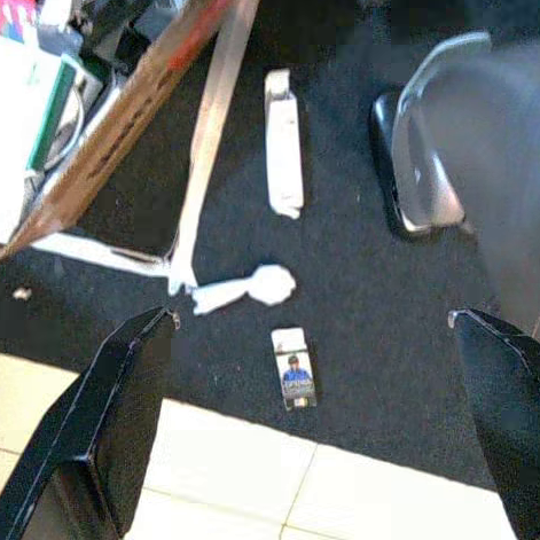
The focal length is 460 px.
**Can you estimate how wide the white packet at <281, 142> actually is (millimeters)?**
Around 43mm, I'd say.

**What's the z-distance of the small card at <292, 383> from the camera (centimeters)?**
It's roughly 66.0cm from the lens.

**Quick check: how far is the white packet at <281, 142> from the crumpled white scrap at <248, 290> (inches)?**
7.9in

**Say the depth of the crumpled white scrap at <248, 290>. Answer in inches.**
About 24.5in.

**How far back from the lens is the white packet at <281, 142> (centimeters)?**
It's roughly 55.8cm from the lens.

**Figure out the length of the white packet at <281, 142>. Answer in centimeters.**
It comes to about 17.7cm.

